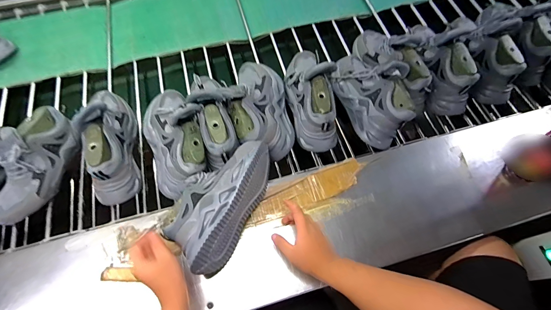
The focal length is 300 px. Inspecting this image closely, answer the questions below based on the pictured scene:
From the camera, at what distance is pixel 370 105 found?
72.2 centimetres

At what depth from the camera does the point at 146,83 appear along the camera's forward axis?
4.031ft

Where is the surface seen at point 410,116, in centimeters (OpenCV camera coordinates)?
(30.9, -8.9, 68.3)

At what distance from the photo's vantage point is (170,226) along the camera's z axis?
58.0 centimetres

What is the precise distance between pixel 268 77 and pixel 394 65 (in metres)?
0.30

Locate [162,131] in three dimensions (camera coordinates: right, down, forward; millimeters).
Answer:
(-263, -54, 693)

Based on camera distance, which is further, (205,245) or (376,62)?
(376,62)

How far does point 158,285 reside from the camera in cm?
48.9

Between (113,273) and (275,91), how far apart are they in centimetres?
53.4

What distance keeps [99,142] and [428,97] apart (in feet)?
2.62

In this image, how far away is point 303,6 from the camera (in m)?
1.01

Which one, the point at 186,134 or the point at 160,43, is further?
the point at 160,43

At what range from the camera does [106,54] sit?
88.7cm

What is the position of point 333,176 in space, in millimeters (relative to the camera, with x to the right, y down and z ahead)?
(131, 48, 673)

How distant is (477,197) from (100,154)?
83.6cm

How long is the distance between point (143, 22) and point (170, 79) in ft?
1.14

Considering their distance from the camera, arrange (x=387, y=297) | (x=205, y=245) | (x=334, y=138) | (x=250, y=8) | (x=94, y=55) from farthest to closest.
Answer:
1. (x=250, y=8)
2. (x=94, y=55)
3. (x=334, y=138)
4. (x=205, y=245)
5. (x=387, y=297)

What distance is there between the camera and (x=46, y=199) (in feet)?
2.15

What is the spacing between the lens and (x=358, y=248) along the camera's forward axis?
61.0cm

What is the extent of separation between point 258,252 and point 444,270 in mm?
430

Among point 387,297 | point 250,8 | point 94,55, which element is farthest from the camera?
point 250,8

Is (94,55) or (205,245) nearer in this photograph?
(205,245)

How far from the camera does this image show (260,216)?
638 millimetres
